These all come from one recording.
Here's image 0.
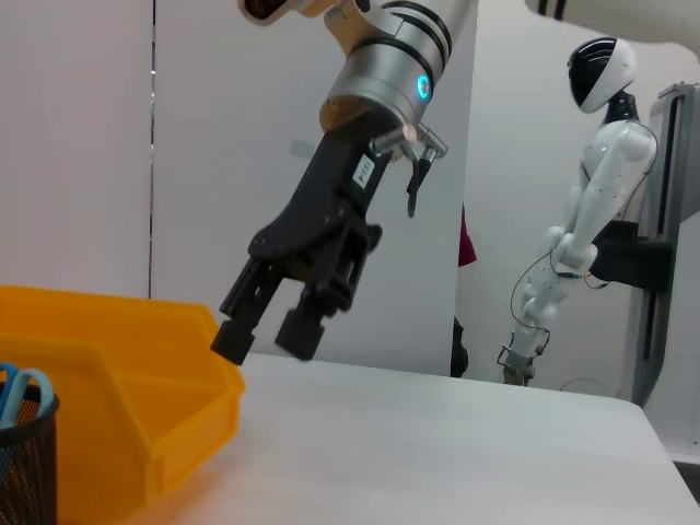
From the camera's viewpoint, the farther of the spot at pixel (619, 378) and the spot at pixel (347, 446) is the spot at pixel (619, 378).
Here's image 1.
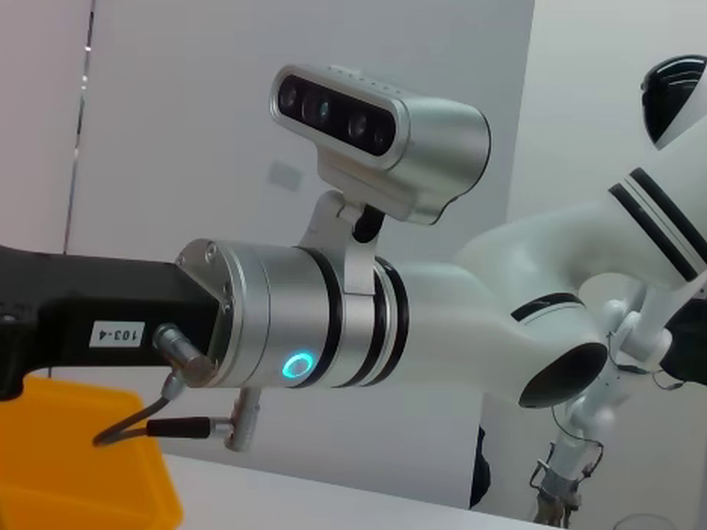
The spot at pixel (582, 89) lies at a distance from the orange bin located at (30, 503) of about 1.978 metres.
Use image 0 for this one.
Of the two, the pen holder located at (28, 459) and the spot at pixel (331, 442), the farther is the spot at pixel (331, 442).
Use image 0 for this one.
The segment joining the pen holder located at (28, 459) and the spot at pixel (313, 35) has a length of 0.638 metres.
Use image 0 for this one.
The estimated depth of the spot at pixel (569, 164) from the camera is 2.238 metres.
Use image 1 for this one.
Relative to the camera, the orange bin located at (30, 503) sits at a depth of 0.500 metres.
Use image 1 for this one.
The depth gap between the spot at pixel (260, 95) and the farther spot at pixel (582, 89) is 1.415 metres.
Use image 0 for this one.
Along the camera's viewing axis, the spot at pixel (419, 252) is 0.815 metres out.
